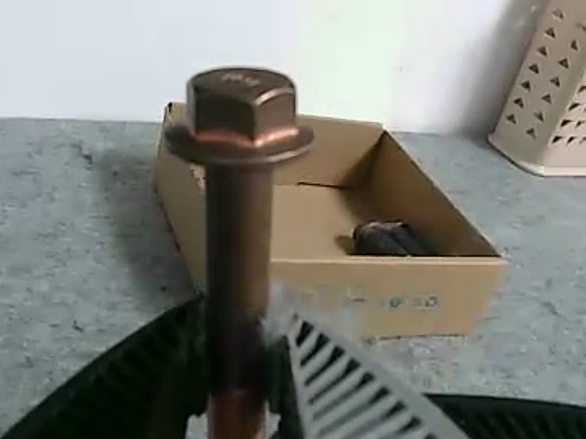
- depth order pixel (x=249, y=202) vs pixel (x=456, y=405) - farther: Pixel (x=456, y=405).
- true distance pixel (x=539, y=127) to the copper-coloured bolt at (x=237, y=252): 58 cm.
- camera depth of the copper-coloured bolt at (x=237, y=252): 11 cm.
- farther target (pixel (x=5, y=327), pixel (x=539, y=127)): Pixel (x=539, y=127).
- depth order pixel (x=234, y=334) vs pixel (x=419, y=139) - farther: Pixel (x=419, y=139).
- pixel (x=505, y=221) range from camera: 54 cm.
- distance from pixel (x=456, y=405) to pixel (x=249, y=202): 6 cm.
